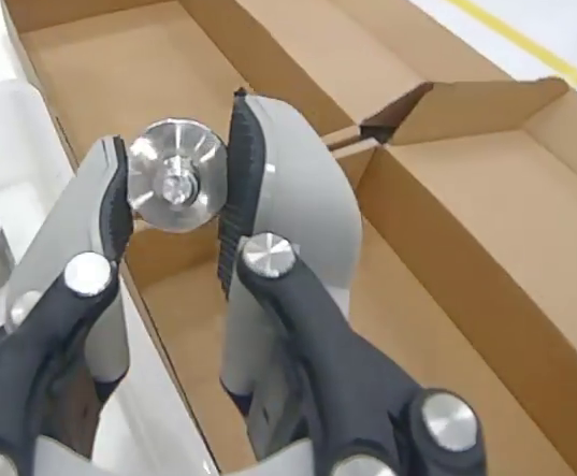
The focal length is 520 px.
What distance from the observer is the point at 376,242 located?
1.400 ft

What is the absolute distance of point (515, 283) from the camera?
13.72 inches

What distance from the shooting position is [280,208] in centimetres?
10.6

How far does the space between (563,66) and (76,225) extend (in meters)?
2.02

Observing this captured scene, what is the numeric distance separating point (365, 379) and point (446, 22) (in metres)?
1.97

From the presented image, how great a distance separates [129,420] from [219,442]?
0.06 meters

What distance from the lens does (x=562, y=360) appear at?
0.34 meters

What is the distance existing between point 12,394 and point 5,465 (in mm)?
11

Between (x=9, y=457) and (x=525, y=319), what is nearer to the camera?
(x=9, y=457)

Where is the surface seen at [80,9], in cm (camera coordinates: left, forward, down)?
(22.6, 49.9, -24.6)

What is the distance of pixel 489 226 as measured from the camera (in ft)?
1.24

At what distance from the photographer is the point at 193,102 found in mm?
471

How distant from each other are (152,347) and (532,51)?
6.304ft

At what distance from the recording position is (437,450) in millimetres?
75

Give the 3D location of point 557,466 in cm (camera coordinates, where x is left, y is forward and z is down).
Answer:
(-16.2, 36.1, 13.8)

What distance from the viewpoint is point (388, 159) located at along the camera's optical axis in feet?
1.29

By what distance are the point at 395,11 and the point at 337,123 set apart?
27.2 centimetres

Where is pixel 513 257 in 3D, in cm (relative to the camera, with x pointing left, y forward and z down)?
(-14.4, 36.4, 1.1)

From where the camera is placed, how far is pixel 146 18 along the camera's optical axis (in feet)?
1.74
